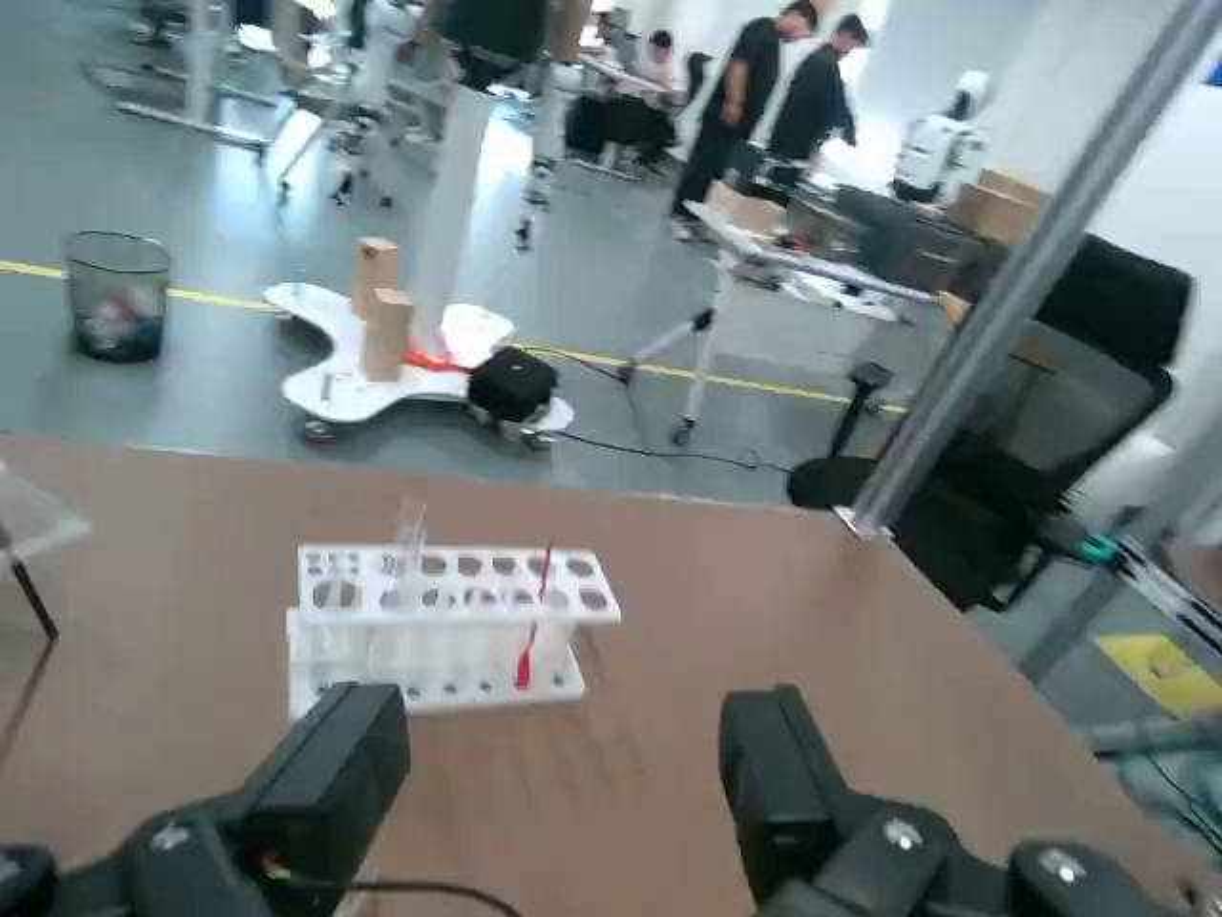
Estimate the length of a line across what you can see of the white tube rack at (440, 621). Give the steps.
Actual size: about 24.5 cm
Edges: (287, 631), (619, 617)
Size in pixels = sqrt((619 - 287)^2 + (631 - 617)^2) = 332 px
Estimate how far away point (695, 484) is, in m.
2.490
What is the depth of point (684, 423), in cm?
267.8
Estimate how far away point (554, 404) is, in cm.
235.7
